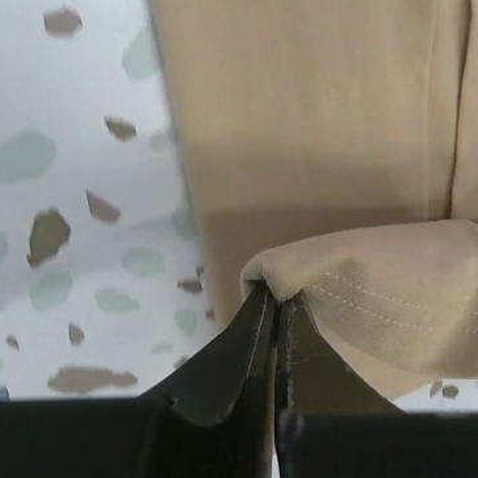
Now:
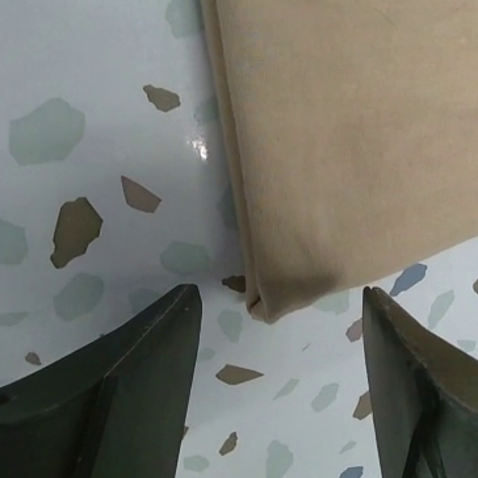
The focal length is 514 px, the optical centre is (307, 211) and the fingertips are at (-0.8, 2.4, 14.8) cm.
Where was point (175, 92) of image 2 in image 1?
[132, 124]
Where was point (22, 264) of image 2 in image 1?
[4, 262]
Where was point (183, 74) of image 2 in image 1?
[139, 110]
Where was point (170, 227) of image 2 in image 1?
[129, 235]
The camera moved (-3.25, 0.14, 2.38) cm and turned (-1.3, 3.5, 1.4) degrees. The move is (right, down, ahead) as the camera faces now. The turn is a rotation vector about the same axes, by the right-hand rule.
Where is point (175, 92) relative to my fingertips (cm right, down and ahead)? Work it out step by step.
Same point in image 1: (132, 124)
Lens distortion: small
With the camera's turn undone = (132, 124) rotated by (1.3, -3.5, -1.4) degrees = (93, 115)
Parallax in x = 93 - 175 = -82 px
Pixels from centre = 93 - 307 = -214 px
Depth = (focal length * move right - pixels from centre * move ahead) / parallax = (514 * (-3.25) - (-214) * 2.38) / (-82) = (-1670.5 - (-509.32)) / (-82) = -1161.18 / (-82) = 14.2 cm
Right of the camera = (x - centre x) * depth / focal length = (175 - 307) * 14.2 / 514 = -3.6 cm
Down from the camera = (y - centre y) * depth / focal length = (92 - 211) * 14.2 / 514 = -3.3 cm
Offset = (right, down, depth) - fingertips = (-3.6, -3.3, 14.2) - (-0.8, 2.4, 14.8) = (-2.8, -5.7, -0.6) cm
Between the fingers? no
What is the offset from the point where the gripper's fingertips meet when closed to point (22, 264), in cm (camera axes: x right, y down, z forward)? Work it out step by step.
Same point in image 1: (4, 262)
Lens distortion: small
With the camera's turn undone = (4, 262) rotated by (1.3, -3.5, -1.4) degrees = (-38, 260)
Parallax in x = -38 - 22 = -60 px
Pixels from centre = -38 - 307 = -345 px
Depth = (focal length * move right - pixels from centre * move ahead) / parallax = (514 * (-3.25) - (-345) * 2.38) / (-60) = (-1670.5 - (-821.1)) / (-60) = -849.4 / (-60) = 14.2 cm
Right of the camera = (x - centre x) * depth / focal length = (22 - 307) * 14.2 / 514 = -7.9 cm
Down from the camera = (y - centre y) * depth / focal length = (264 - 211) * 14.2 / 514 = 1.5 cm
Offset = (right, down, depth) - fingertips = (-7.9, 1.5, 14.2) - (-0.8, 2.4, 14.8) = (-7.1, -0.9, -0.6) cm
Between the fingers? no
